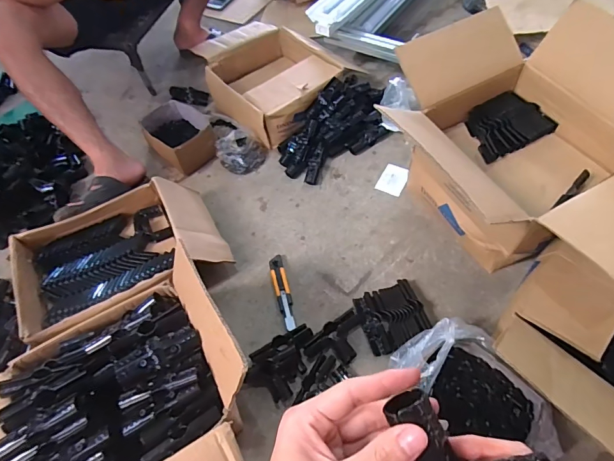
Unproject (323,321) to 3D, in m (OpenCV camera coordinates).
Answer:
(0.034, 0.191, 0.840)

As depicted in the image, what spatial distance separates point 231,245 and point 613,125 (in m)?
0.826

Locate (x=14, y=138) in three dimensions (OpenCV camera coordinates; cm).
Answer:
(-86.9, -27.3, 118.9)

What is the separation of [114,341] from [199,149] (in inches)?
23.30

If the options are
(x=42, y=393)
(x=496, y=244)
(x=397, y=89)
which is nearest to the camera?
(x=42, y=393)

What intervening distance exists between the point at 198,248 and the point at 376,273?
0.392m

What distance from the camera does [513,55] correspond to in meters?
0.832

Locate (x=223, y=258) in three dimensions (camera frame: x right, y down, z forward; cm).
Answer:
(-18.5, 6.3, 88.8)

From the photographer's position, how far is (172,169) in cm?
112.7

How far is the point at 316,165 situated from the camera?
1.074 metres

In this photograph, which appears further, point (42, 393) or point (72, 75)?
point (72, 75)

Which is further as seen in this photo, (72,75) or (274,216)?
(72,75)

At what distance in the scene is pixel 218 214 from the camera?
104.1 cm

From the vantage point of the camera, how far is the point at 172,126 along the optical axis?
120.4cm

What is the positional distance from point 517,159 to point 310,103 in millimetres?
542

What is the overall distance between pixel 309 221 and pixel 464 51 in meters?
0.503

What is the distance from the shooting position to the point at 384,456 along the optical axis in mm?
242

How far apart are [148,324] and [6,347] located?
0.348 meters

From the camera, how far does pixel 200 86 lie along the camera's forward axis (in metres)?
1.355

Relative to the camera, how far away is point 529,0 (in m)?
1.179

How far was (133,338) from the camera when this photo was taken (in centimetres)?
67.5

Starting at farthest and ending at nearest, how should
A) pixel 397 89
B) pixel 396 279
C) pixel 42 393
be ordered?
1. pixel 397 89
2. pixel 396 279
3. pixel 42 393

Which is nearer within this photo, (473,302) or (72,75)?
(473,302)
